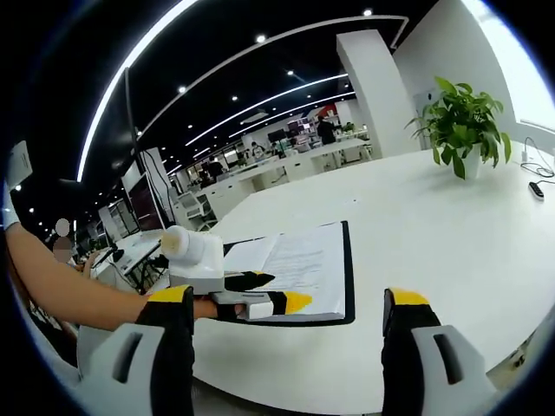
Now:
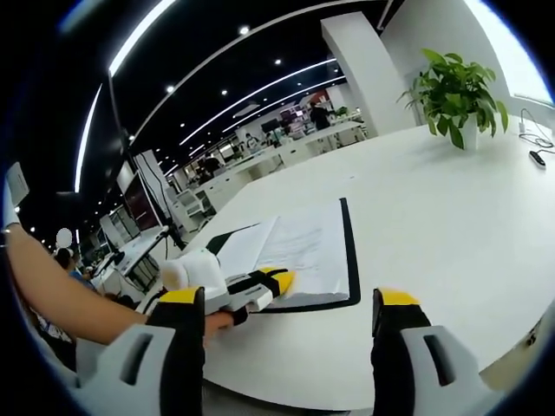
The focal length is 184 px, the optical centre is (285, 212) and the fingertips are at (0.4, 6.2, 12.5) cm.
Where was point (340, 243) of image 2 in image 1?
[339, 264]
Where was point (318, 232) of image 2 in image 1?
[320, 254]
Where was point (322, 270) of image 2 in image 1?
[321, 289]
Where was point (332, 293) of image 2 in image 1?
[333, 312]
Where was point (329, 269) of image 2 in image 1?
[328, 289]
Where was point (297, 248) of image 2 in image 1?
[299, 265]
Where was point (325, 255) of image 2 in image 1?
[325, 275]
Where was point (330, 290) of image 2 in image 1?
[330, 309]
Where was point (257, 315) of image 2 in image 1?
[259, 327]
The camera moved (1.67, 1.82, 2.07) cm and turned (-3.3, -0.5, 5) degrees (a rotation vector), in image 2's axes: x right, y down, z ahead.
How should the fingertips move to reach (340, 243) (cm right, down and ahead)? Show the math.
In image 1: (339, 264)
Lens distortion: small
Without the rotation = (339, 264) rotated by (3.3, 0.5, -5) degrees = (344, 248)
Disparity in y = 248 − 243 = 5 px, too small to triangulate
Depth ≈ 31.0 cm
Right of the camera ≈ 9.7 cm
Down from the camera ≈ 5.4 cm
From the fingertips = (right, down, depth) − fingertips = (9.7, 5.4, 31.0) − (0.4, 6.2, 12.5) = (9.3, -0.8, 18.5) cm
Between the fingers? no
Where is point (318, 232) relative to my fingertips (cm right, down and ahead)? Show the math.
In image 1: (320, 254)
Lens distortion: small
Without the rotation = (320, 254) rotated by (3.3, 0.5, -5) degrees = (324, 240)
Disparity in y = 240 − 232 = 8 px, too small to triangulate
Depth ≈ 36.6 cm
Right of the camera ≈ 6.8 cm
Down from the camera ≈ 4.1 cm
From the fingertips = (right, down, depth) − fingertips = (6.8, 4.1, 36.6) − (0.4, 6.2, 12.5) = (6.4, -2.1, 24.1) cm
Between the fingers? no
